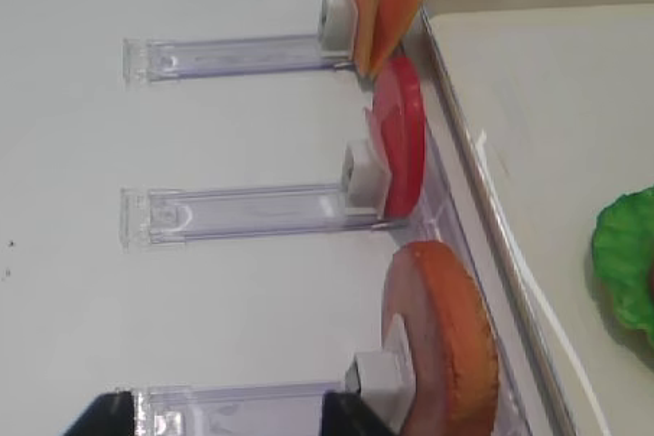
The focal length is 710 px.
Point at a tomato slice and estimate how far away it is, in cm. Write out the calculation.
Location: (396, 116)
Opposite edges: (387, 64), (412, 211)
Apparent span = √((412 − 387)² + (211 − 64)²) = 149 px
True span ≈ 7.6 cm
Depth = focal length × true span / apparent span = 710 × 7.6 / 149 = 36.2 cm
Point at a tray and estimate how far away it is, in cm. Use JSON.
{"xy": [556, 64], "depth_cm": 46.0}
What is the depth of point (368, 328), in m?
0.356
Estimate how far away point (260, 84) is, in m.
0.465
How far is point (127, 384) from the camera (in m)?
0.340
